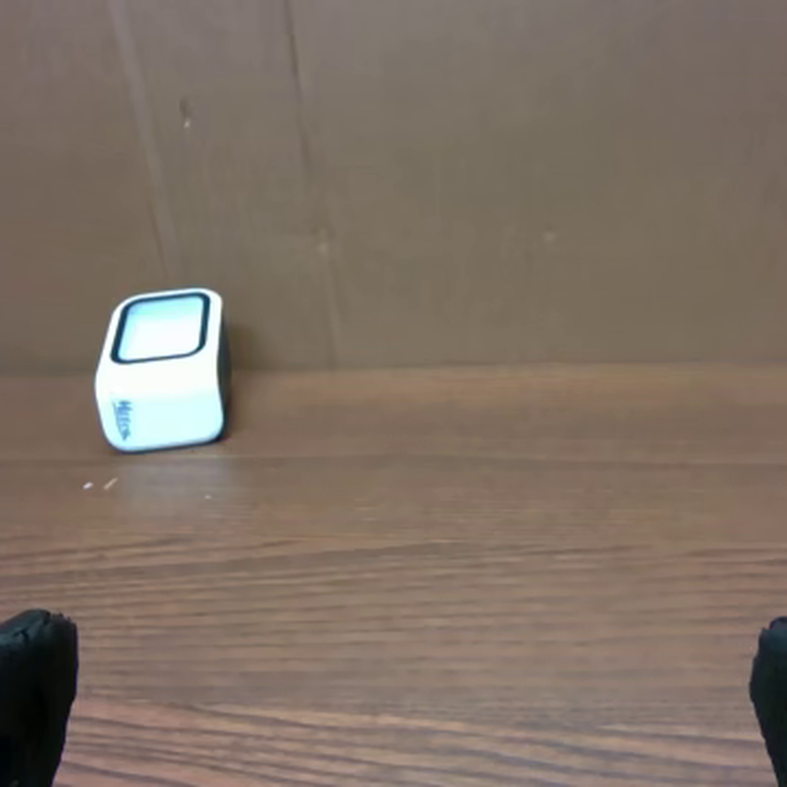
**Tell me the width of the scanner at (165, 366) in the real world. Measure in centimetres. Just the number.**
9.4

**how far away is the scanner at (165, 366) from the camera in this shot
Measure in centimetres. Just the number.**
51.8

